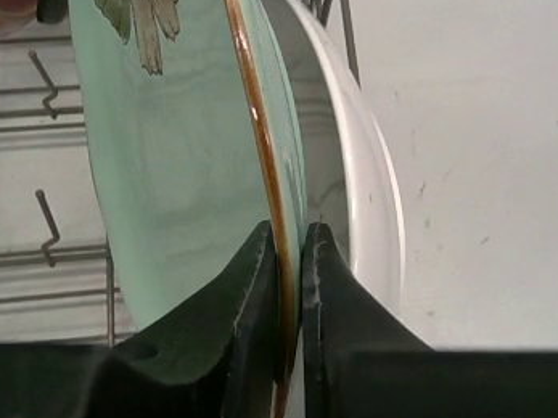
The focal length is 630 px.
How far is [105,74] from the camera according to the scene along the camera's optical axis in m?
0.266

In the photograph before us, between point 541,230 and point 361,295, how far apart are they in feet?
1.367

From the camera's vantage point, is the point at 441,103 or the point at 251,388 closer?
the point at 251,388

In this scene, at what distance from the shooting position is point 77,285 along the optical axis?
44.2 cm

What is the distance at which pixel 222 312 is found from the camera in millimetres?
93

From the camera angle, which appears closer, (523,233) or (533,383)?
(533,383)

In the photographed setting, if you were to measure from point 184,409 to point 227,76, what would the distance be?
0.142 meters

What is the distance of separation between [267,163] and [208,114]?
3.26 inches

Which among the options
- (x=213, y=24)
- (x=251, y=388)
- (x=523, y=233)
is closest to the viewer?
(x=251, y=388)

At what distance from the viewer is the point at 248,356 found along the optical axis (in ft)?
0.292

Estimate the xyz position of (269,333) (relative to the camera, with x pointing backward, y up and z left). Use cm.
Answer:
(-11.1, -2.2, 0.2)

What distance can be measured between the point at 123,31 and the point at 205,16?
72mm

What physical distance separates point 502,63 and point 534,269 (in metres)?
0.173

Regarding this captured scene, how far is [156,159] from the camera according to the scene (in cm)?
24.4

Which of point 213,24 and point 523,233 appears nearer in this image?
point 213,24

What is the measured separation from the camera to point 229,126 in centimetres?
19.0

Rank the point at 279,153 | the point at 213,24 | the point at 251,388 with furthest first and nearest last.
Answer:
the point at 213,24, the point at 279,153, the point at 251,388

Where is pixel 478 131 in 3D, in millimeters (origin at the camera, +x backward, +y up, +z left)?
(-492, 62, -159)

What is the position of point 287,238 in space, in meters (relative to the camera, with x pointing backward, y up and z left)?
(-0.123, -0.006, -0.002)

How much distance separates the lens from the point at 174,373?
0.217 ft

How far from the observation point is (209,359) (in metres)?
0.074

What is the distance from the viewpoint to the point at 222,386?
2.86 inches

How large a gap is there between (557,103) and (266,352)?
18.51 inches
